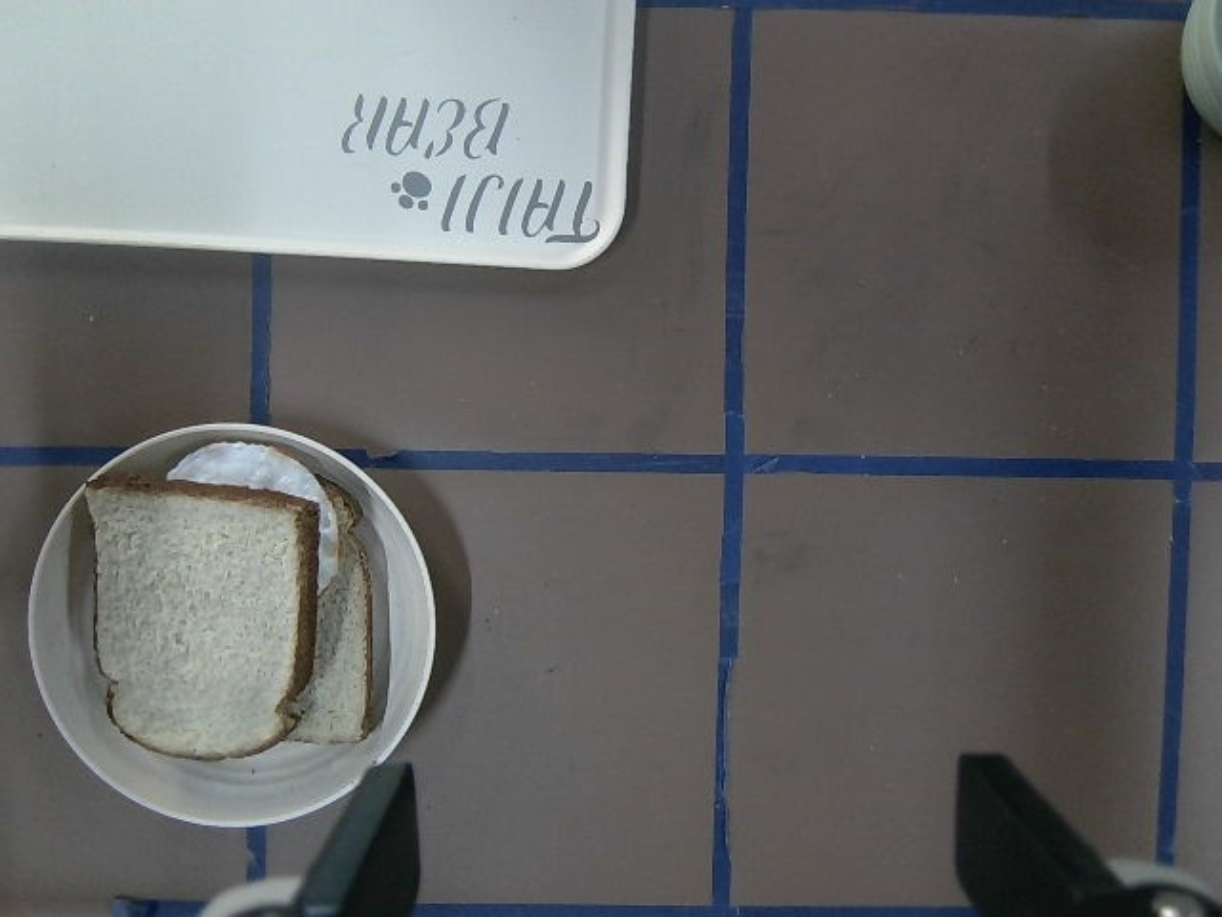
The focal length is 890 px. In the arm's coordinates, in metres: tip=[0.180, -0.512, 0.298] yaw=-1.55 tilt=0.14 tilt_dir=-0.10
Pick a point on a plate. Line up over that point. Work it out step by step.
Plate: pixel (270, 788)
Going straight down, the gripper lands at: (631, 586)
Error right in the picture ~ -0.189 m
Error up in the picture ~ -0.099 m
Picture right, in the arm's axes = (cos(yaw), sin(yaw)) = (cos(-1.55), sin(-1.55)) = (0.021, -1.000)
Picture up, in the arm's axes = (-sin(yaw), cos(yaw)) = (1.000, 0.021)
Move = error right * picture right + error up * picture up = -0.189 * (0.021, -1.000) + (-0.099) * (1.000, 0.021) = (-0.103, 0.187) m
Target = tip + move = (0.180, -0.512) + (-0.103, 0.187) = (0.077, -0.325) m
Distance to move = sqrt((-0.103)**2 + 0.187**2) = 0.213 m
Already lined up (within 0.02 m)? 0.213 >= 0.02, so no
